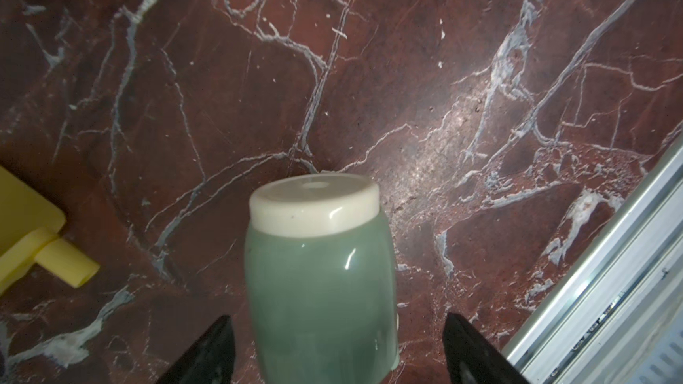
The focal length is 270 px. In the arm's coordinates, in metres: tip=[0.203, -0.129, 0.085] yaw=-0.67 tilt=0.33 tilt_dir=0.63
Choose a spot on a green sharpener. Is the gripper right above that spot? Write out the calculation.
Green sharpener: at (318, 288)
Where the gripper would land: (340, 324)
Gap right in the picture ≈ -0.008 m
Gap up in the picture ≈ 0.019 m
Picture right, in the arm's axes = (cos(yaw), sin(yaw)) = (cos(-0.67), sin(-0.67)) = (0.784, -0.621)
Picture up, in the arm's axes = (-sin(yaw), cos(yaw)) = (0.621, 0.784)
Move = gap right × picture right + gap up × picture up = -0.008 × (0.784, -0.621) + 0.019 × (0.621, 0.784) = (0.006, 0.020) m
Goal = tip + move = (0.203, -0.129) + (0.006, 0.020) = (0.209, -0.109) m
Length of the move = √(0.006² + 0.020²) = 0.021 m
Lined up (within 0.02 m)? 0.021 ≥ 0.02, so no
